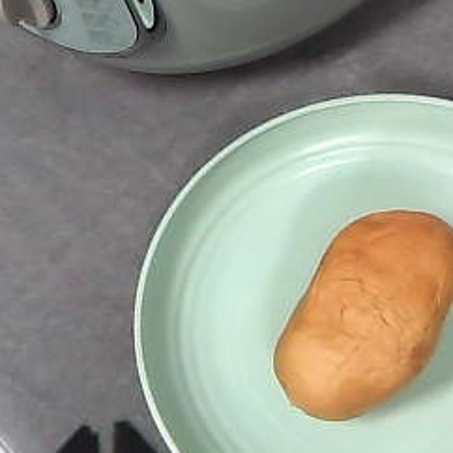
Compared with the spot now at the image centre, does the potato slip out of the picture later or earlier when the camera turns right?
later

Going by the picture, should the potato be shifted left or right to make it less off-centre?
left

